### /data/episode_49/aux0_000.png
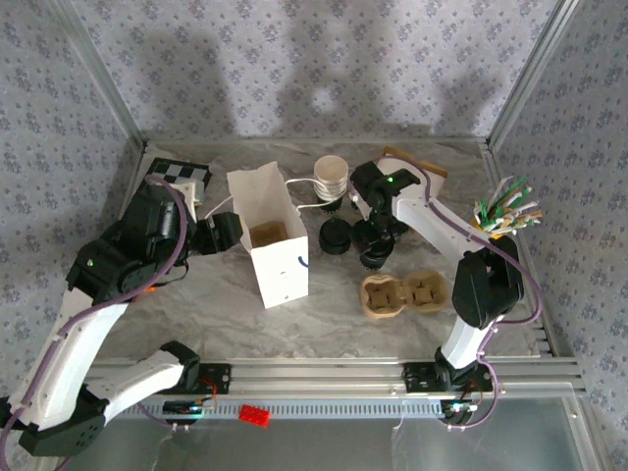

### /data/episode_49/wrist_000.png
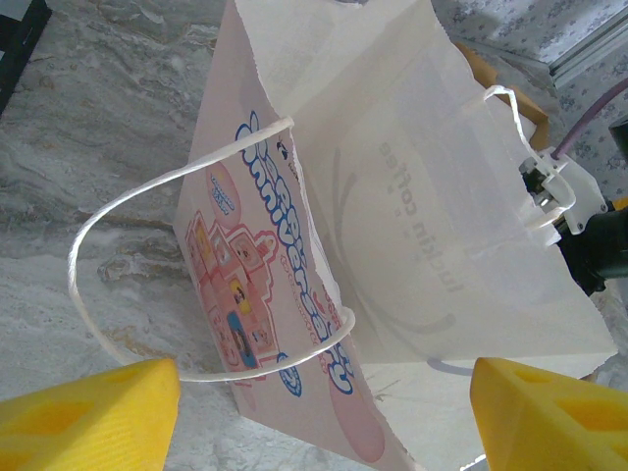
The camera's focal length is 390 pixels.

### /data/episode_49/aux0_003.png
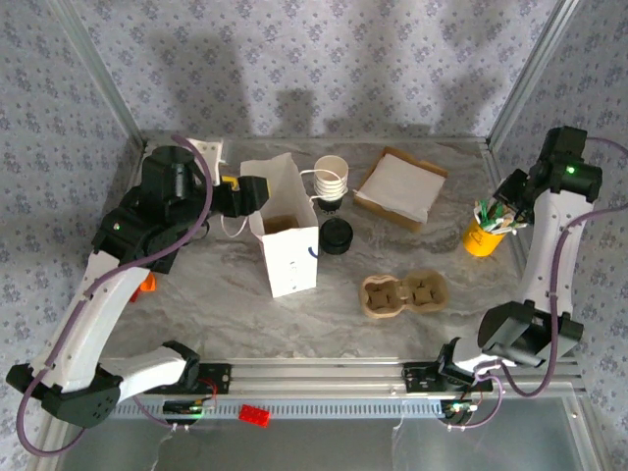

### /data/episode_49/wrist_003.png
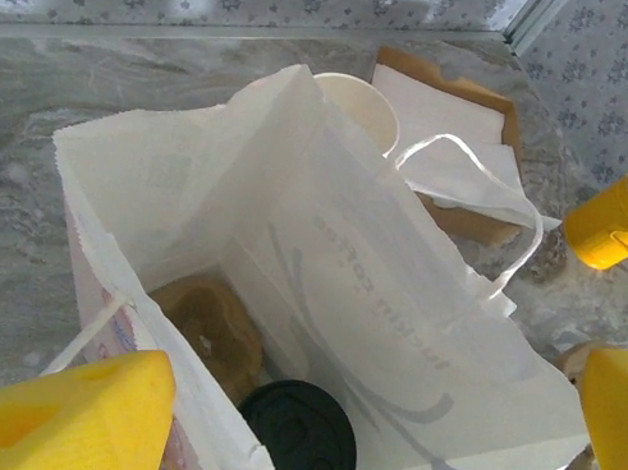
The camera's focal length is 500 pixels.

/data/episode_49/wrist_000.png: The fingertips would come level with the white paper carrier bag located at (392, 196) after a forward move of 7 inches.
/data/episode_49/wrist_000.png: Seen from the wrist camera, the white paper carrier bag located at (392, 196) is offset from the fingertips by 2 inches to the right.
